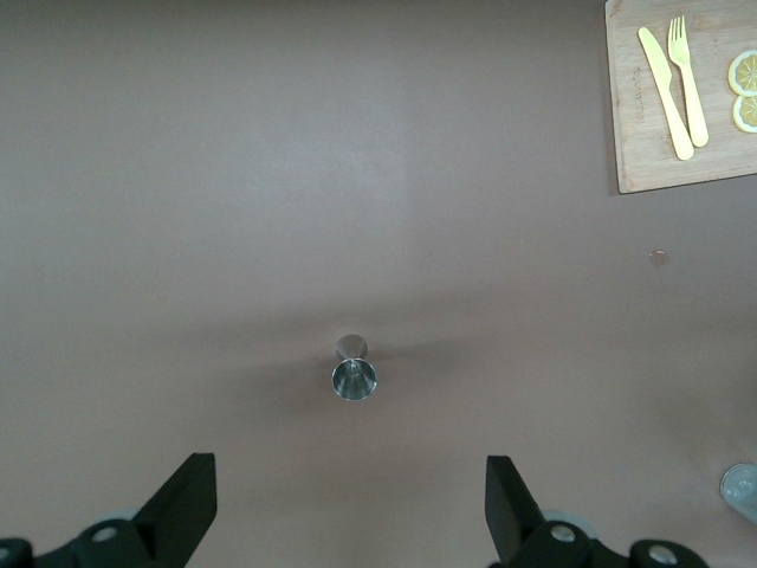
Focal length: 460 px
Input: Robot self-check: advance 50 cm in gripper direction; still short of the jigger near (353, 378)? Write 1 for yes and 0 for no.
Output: 0
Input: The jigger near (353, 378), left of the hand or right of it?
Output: Left
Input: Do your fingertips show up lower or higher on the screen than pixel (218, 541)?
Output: Higher
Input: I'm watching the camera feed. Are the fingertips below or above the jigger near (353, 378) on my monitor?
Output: Below
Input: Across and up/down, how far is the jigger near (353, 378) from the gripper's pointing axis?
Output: Left: 2.5 cm, then down: 7.3 cm
